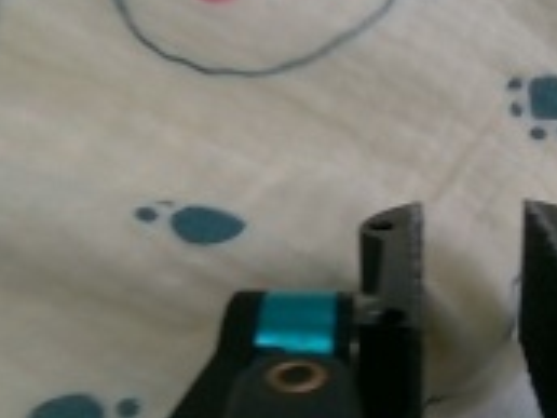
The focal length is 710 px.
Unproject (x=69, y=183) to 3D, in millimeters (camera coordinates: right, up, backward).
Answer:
(-30, 4, -109)

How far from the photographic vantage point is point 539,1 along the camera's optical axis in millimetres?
145

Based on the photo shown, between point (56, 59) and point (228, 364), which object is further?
point (56, 59)

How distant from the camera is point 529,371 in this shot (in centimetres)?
9.1

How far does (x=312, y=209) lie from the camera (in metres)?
0.111

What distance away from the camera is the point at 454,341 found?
0.097 m

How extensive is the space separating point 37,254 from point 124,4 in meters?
0.055

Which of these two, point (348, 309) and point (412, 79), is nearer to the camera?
point (348, 309)

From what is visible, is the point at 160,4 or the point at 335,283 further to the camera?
the point at 160,4

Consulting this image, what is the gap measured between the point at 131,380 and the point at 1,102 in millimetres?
53

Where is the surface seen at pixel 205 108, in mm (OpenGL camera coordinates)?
(-12, 17, -124)

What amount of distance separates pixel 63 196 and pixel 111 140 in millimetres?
15

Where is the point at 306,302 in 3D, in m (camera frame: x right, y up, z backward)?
(0.003, -0.010, -0.078)

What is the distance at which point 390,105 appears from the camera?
126 millimetres

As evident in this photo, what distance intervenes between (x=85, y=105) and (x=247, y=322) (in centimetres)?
6.1

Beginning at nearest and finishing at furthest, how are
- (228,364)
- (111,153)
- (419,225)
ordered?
1. (228,364)
2. (419,225)
3. (111,153)

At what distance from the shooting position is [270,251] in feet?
0.339

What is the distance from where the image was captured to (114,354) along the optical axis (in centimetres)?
9.7

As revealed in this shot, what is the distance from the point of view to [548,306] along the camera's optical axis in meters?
0.082

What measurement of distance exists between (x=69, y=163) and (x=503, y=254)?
2.68 inches

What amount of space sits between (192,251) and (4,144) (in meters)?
0.036

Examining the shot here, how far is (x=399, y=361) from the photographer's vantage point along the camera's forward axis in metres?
0.069

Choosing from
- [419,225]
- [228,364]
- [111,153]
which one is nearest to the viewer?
[228,364]
